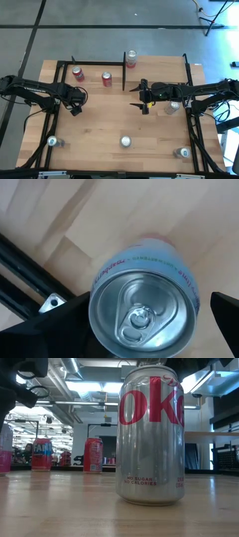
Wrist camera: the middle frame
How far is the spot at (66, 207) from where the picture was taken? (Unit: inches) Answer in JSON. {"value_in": 7.7}
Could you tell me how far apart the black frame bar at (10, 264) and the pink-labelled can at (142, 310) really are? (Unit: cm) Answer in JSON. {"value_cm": 20.0}
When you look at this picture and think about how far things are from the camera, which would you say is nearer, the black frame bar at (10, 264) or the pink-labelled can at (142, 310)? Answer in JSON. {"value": "pink-labelled can"}
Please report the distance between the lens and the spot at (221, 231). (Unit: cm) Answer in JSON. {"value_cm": 16.4}
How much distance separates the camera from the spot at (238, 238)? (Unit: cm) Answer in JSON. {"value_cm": 16.1}
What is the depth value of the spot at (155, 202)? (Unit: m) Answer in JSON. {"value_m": 0.171}
